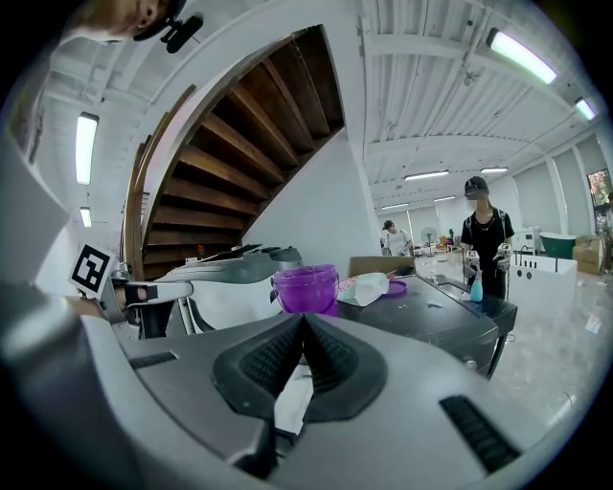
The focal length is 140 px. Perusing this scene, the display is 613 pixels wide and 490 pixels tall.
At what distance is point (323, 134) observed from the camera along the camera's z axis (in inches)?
60.80

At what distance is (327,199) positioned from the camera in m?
1.67

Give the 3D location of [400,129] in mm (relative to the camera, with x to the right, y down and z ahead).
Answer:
(1459, -1764, 1675)

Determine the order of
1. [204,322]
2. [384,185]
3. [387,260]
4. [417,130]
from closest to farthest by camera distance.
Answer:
1. [204,322]
2. [387,260]
3. [417,130]
4. [384,185]

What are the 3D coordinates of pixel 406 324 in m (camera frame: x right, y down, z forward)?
(0.242, 0.201, 0.283)

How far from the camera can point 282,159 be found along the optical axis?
1.50 meters

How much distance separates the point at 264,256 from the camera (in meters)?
0.77

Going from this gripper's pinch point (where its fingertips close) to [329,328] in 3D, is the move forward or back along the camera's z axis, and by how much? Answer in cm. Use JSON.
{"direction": "back", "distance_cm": 2.3}

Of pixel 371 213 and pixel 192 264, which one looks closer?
pixel 192 264

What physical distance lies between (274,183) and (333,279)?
170.9 cm

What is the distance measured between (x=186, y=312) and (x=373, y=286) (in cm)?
79.3

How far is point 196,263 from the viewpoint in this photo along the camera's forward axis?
1.998 ft

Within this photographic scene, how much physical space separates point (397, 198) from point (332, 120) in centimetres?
326.5

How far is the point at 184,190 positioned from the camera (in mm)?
942

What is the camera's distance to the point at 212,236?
5.418ft

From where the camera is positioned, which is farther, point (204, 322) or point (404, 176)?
point (404, 176)

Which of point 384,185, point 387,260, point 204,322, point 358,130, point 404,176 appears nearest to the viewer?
point 204,322

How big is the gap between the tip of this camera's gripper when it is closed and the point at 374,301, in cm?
45.7

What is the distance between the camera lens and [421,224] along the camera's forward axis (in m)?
3.87

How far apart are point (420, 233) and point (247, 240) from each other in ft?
16.22

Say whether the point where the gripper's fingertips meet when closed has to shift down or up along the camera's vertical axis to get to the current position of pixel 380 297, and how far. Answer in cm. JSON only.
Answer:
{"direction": "down", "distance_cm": 14.9}

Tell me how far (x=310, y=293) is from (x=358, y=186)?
5.318 ft

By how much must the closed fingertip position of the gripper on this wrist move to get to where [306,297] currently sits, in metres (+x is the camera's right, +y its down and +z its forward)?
(0.006, 0.068, 0.201)

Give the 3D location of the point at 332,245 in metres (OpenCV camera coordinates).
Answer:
(0.298, 0.036, 1.672)

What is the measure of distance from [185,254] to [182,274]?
4.165 ft

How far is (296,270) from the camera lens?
0.45 m

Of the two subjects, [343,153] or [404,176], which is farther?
[404,176]
